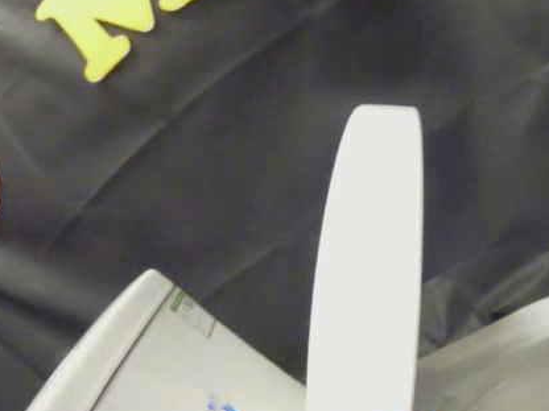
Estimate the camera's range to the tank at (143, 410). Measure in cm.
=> 36.6cm.
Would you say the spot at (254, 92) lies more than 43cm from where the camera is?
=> Yes.
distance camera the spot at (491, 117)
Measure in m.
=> 0.882m.
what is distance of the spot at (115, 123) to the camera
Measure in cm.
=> 95.2cm.
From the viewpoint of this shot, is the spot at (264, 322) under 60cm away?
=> No.
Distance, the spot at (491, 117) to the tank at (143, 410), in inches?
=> 37.2in.
